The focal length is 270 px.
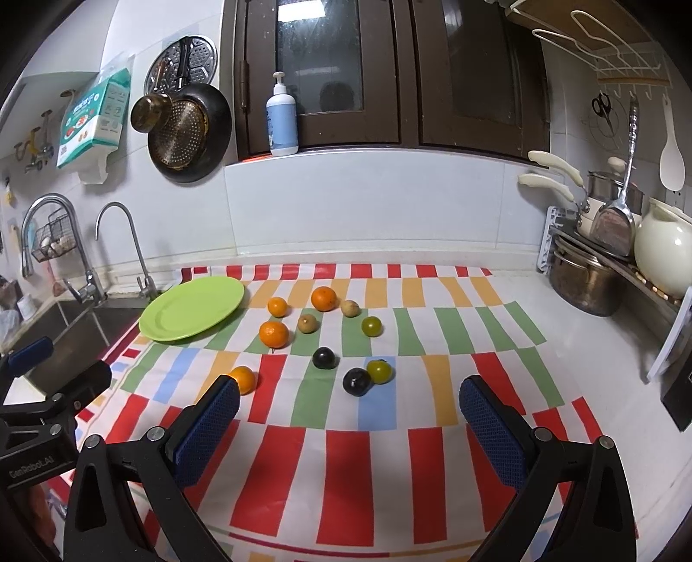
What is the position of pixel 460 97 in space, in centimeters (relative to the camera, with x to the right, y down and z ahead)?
(24.3, -44.0, 42.8)

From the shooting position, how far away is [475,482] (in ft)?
0.569

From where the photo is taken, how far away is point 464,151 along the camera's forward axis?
492 millimetres

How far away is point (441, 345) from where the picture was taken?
0.344 m

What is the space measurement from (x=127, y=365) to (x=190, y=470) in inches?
15.39

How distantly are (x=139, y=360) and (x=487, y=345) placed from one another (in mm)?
527

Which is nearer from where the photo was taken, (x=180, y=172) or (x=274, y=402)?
(x=274, y=402)

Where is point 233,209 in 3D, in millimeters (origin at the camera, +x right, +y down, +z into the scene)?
(-252, -189, 513)

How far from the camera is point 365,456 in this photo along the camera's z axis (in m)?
0.212

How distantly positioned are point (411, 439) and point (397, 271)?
36.4 cm

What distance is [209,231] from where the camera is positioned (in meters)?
0.537

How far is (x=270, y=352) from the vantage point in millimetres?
344

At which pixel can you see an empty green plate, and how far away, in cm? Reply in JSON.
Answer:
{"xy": [193, 308], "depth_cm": 44.3}

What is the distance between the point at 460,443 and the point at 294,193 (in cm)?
50.1

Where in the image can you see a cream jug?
(666,247)

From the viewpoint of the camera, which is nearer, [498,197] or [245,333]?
[245,333]

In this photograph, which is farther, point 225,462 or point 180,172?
point 180,172

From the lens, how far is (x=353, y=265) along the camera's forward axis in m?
0.549

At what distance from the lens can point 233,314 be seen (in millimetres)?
428
